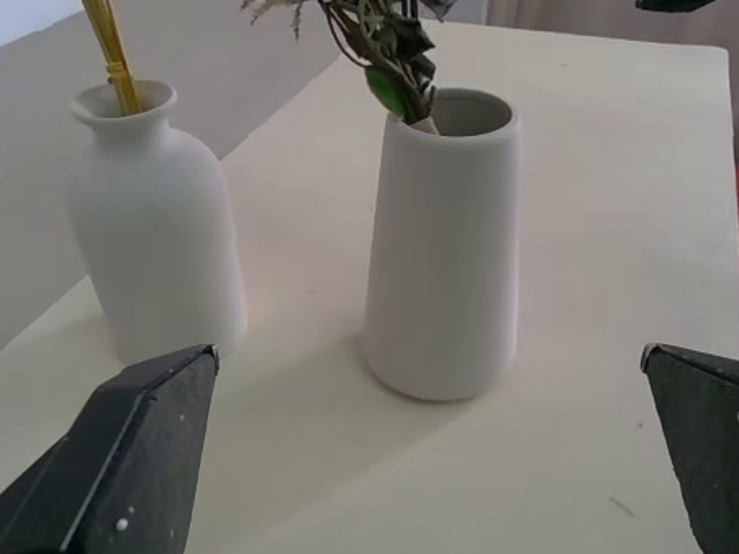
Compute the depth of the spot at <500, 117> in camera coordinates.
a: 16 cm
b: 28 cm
b
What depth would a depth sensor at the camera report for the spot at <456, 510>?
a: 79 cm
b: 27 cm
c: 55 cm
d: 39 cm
b
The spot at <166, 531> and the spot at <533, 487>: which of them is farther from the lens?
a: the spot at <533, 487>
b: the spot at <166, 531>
a
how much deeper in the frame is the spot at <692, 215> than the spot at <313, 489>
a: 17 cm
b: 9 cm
a
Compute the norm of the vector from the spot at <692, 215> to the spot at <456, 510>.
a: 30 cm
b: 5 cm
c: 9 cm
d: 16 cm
a
